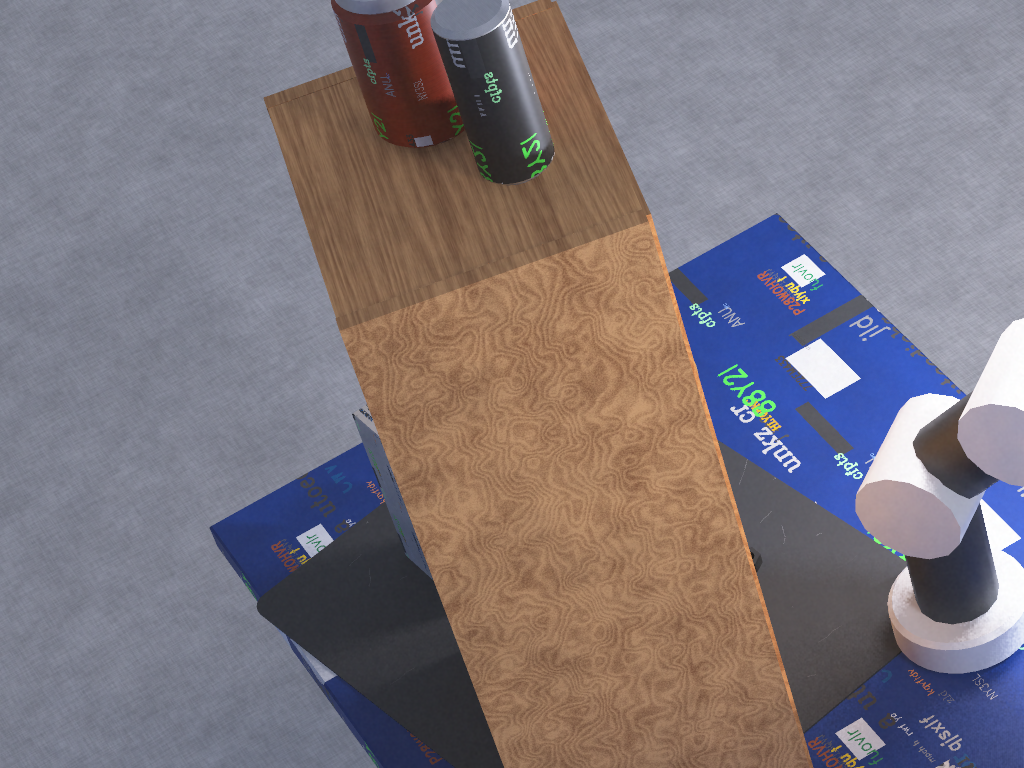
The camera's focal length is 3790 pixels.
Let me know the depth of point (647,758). 9.1 feet
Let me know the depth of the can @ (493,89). 8.1 feet
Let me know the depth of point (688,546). 8.7 feet
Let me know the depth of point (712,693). 9.1 feet
